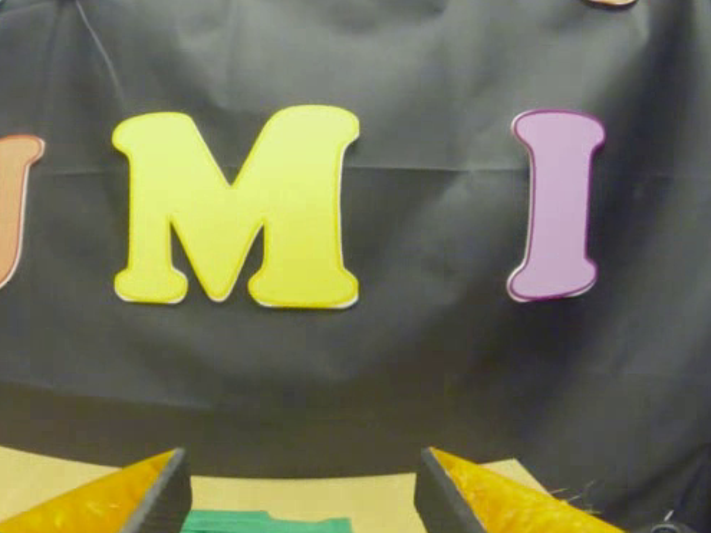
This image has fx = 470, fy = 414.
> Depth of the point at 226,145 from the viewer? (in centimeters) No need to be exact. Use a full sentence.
Along the camera's viewing axis, the point at 226,145 is 61 centimeters out.
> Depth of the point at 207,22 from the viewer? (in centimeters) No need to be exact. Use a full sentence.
Along the camera's viewing axis, the point at 207,22 is 59 centimeters out.
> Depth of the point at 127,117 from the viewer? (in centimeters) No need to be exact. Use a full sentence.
Along the camera's viewing axis, the point at 127,117 is 59 centimeters out.
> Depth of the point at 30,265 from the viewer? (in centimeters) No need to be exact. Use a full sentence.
Along the camera's viewing axis, the point at 30,265 is 59 centimeters out.
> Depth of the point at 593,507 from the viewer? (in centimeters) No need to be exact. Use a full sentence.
Along the camera's viewing axis, the point at 593,507 is 66 centimeters out.
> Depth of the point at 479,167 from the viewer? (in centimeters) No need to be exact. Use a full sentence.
Along the camera's viewing axis, the point at 479,167 is 63 centimeters out.
